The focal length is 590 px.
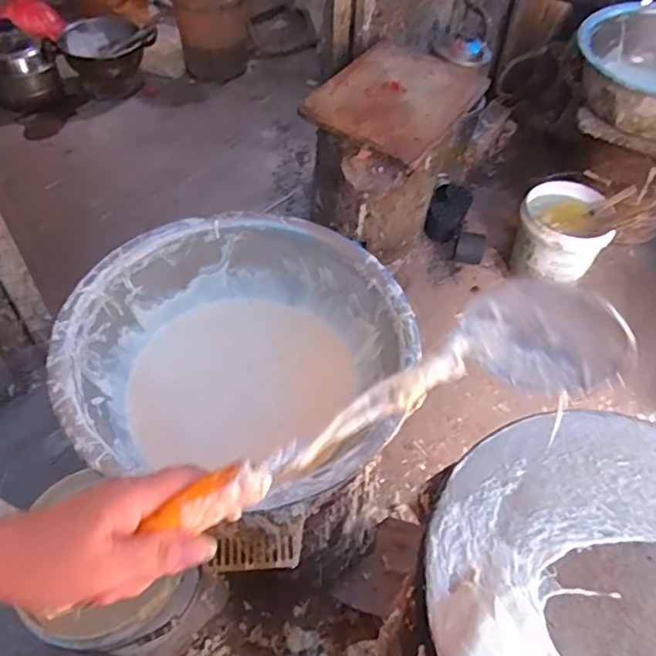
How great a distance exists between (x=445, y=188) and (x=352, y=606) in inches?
55.05

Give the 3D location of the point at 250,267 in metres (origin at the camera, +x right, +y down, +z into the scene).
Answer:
(-0.135, -0.106, 1.027)

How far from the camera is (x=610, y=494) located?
54.4 centimetres

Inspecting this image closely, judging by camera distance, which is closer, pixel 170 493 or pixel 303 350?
pixel 170 493

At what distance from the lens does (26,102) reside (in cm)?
248.6

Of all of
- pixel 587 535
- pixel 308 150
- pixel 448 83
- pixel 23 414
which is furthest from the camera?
pixel 308 150

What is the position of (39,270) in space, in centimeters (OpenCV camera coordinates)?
(-100.0, -20.0, 204.4)

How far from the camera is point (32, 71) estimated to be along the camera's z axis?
2456 millimetres

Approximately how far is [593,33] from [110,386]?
173.7 centimetres

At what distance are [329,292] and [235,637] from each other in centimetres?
74.0

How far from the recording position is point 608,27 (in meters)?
1.824

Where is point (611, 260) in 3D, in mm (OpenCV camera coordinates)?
(964, -230, 2001)

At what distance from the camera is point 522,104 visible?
2.558m

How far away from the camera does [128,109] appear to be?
2452 millimetres

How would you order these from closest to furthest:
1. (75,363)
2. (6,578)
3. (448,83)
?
(6,578), (75,363), (448,83)

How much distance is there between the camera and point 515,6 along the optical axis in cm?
235.3

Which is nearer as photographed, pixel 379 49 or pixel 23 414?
pixel 23 414

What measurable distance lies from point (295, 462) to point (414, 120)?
4.677 feet

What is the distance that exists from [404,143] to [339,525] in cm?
98.5

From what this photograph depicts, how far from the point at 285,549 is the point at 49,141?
2047mm

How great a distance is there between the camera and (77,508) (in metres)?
0.318

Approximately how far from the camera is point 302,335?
95.8 centimetres

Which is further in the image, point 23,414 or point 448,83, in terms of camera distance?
point 448,83
